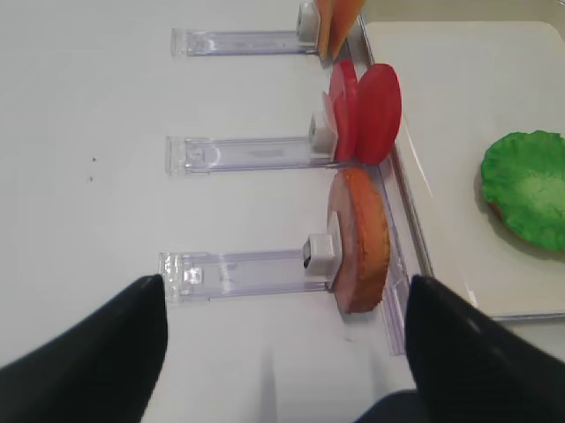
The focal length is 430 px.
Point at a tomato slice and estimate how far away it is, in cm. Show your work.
Position in the image: (380, 87)
Edge pixels: (376, 164), (381, 63)
Size in the image = √((381 - 376)² + (164 - 63)²) = 101 px
Actual size ≈ 7.8 cm
Distance = focal length × actual size / size in the image = 430 × 7.8 / 101 = 33.2 cm
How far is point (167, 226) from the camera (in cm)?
34.6
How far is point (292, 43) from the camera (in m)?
0.47
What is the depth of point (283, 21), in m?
0.49
